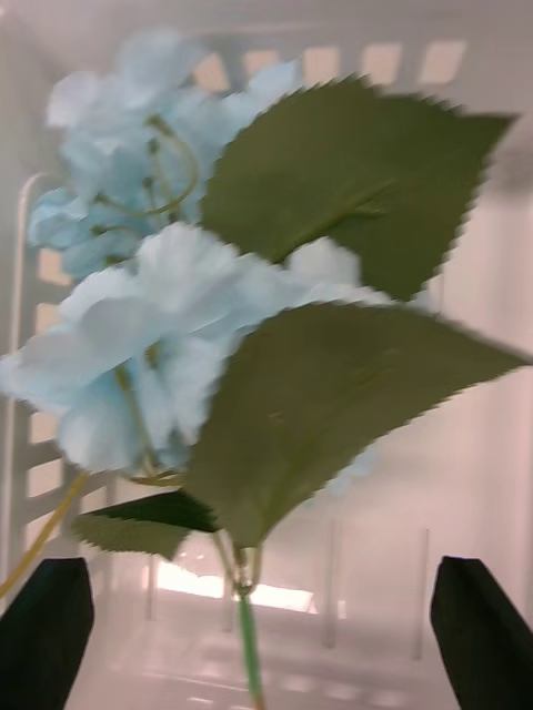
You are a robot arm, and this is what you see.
> How far away does point (474, 97) sit from the point where this was shot? [centimeters] Leave out the unit.
19.7
> Where in the image do you see a slotted wall, and how far from the camera (in centimeters)?
(333, 62), 18.3cm
> what is distance between point (310, 63) and point (99, 137)
[centimeters] Leave out the unit.
9.5
